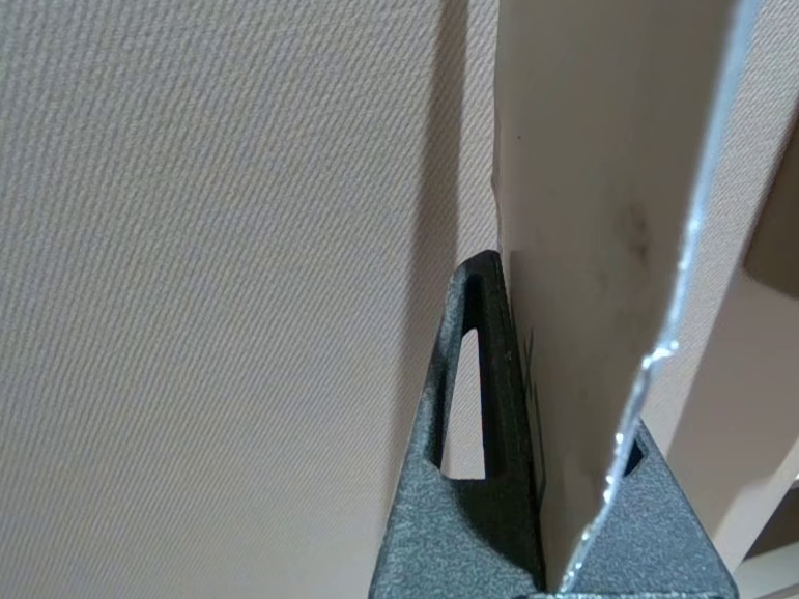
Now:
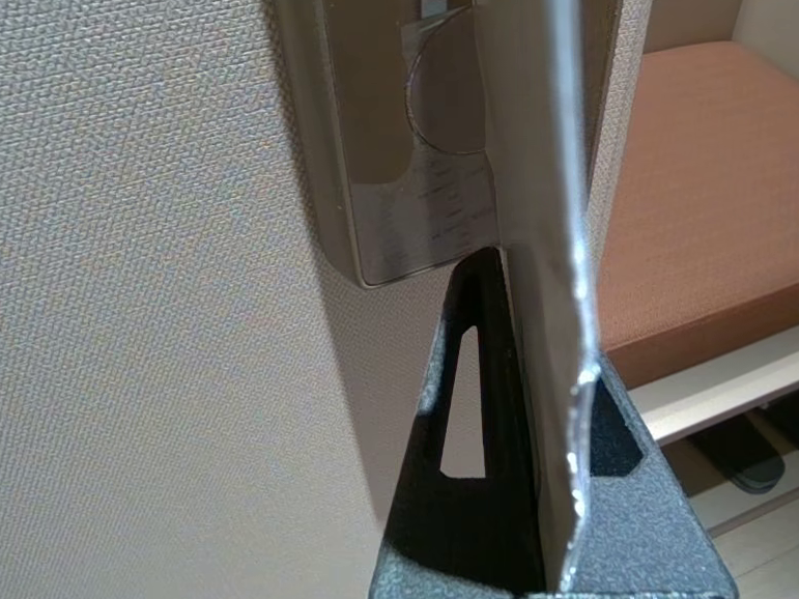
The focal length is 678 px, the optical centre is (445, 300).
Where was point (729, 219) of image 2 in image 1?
out of view
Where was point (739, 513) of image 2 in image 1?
out of view
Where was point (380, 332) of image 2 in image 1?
[728, 349]
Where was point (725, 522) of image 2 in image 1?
out of view
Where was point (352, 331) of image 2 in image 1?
[710, 346]
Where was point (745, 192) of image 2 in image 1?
out of view
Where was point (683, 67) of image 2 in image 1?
out of view
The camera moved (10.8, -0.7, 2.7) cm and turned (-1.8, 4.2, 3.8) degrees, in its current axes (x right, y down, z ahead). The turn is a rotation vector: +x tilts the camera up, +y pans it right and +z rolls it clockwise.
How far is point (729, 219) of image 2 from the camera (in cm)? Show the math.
In image 1: out of view, so can't triangulate
Depth ~ 69.4 cm
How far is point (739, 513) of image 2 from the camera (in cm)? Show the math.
In image 1: out of view, so can't triangulate
Depth ~ 94.7 cm
